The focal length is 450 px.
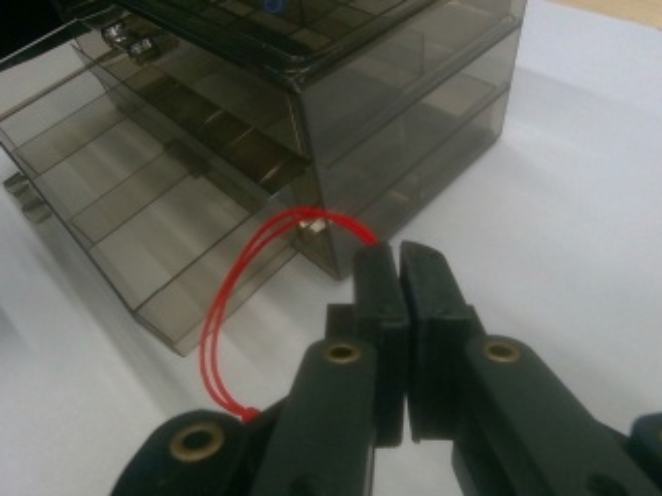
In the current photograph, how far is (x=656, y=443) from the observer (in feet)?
0.17

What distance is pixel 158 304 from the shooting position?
0.495 ft

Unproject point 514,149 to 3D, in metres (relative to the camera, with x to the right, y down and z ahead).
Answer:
(0.103, -0.056, 0.248)

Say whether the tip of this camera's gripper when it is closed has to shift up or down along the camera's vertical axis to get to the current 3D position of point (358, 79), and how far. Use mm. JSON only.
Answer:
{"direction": "up", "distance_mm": 61}

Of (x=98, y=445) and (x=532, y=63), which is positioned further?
(x=532, y=63)

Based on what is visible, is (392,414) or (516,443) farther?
(392,414)

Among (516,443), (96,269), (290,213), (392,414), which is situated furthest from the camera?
(96,269)

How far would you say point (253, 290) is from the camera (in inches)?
8.38

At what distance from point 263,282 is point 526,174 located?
14.9 cm

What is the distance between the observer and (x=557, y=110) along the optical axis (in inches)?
10.36

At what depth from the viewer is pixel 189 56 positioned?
176mm

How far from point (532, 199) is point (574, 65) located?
128 millimetres

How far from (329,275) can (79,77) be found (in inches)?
9.42

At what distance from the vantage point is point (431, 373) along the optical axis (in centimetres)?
7.6

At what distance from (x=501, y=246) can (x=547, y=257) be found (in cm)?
2.1

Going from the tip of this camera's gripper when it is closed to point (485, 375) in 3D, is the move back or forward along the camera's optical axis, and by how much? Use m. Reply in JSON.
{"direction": "back", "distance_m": 0.048}

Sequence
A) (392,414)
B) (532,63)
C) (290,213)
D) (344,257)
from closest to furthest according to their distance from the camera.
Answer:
(392,414)
(290,213)
(344,257)
(532,63)

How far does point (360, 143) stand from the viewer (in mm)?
166

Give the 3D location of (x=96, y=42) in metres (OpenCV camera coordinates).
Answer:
(-0.138, -0.121, 0.270)

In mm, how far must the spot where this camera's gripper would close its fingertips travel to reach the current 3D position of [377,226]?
98

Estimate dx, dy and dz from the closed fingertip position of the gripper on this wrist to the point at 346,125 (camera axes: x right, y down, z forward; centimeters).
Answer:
(-0.9, -4.9, 4.2)

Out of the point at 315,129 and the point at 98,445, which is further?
the point at 98,445

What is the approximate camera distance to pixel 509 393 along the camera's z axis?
60mm

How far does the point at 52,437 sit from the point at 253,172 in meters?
0.14

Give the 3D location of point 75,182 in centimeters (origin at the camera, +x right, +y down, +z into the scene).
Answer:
(-15.7, -4.0, 28.3)

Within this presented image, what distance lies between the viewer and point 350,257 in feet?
0.68
